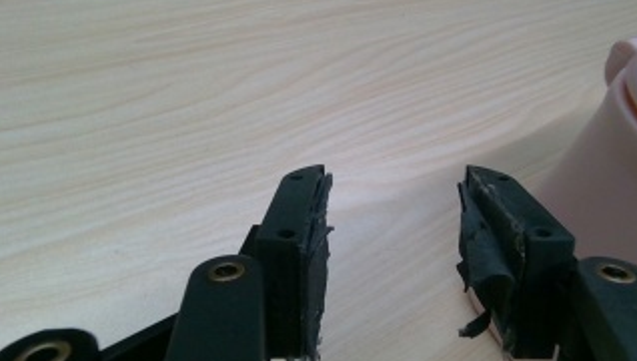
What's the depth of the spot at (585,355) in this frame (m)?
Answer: Roughly 0.065 metres from the viewpoint.
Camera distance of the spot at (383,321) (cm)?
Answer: I'd estimate 20.0 centimetres.
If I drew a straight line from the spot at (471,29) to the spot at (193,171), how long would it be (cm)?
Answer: Around 26.7 centimetres.
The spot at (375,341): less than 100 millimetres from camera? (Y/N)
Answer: N
